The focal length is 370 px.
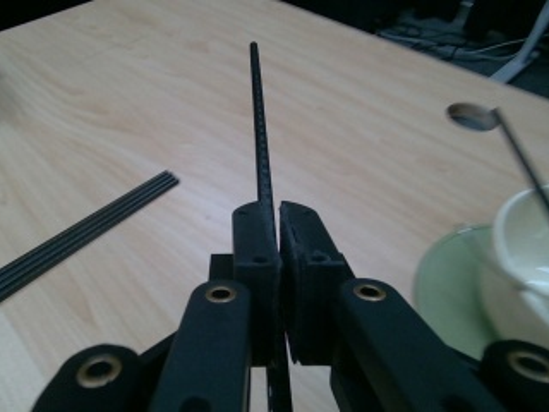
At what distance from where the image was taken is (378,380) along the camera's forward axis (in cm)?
5.7

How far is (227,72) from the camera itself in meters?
0.44

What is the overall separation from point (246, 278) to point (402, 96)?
0.40 meters

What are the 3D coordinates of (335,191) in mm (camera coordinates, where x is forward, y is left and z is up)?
(325, -51, 12)

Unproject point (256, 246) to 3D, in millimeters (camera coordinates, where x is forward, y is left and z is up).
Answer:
(83, 4, -9)

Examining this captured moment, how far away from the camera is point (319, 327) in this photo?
0.08m

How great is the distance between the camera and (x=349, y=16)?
1596 mm

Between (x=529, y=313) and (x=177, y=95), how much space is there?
35.7 centimetres

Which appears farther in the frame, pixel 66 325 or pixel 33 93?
pixel 33 93

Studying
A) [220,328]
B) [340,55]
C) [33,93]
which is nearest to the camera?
[220,328]

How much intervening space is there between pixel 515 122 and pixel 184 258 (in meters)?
0.36

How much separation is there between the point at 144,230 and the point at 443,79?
37.9cm

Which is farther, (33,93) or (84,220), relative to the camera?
(33,93)

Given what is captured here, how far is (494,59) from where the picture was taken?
178.2 centimetres

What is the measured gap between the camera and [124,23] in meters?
0.51

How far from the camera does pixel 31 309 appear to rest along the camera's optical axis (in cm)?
23.4

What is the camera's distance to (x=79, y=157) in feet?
1.08

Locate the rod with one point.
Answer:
[258,121]
